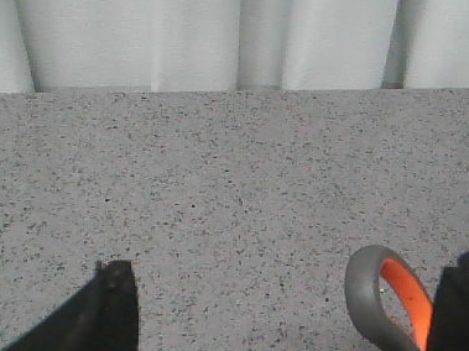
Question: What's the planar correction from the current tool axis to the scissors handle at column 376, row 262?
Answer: Right by 30 mm, down by 38 mm

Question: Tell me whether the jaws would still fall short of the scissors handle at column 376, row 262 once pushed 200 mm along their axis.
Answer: No

